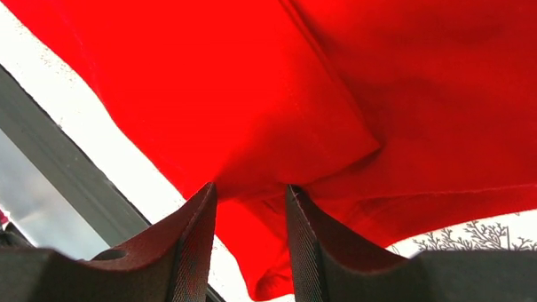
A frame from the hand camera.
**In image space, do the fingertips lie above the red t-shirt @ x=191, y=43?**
no

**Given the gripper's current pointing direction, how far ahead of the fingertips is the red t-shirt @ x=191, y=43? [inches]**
1.2 inches

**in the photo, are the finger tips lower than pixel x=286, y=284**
no

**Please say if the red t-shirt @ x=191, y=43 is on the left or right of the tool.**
left

